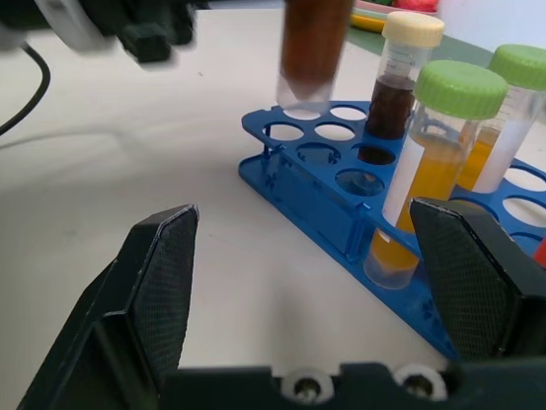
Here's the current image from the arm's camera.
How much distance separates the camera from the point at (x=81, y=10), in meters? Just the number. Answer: 0.128
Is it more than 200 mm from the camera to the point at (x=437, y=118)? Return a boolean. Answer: false
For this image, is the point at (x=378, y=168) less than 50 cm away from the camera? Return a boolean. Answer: true
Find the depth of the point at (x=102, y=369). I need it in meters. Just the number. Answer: 0.060
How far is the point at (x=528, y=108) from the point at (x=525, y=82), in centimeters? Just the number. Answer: 1.3
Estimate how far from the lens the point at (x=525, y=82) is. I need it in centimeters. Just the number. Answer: 18.1
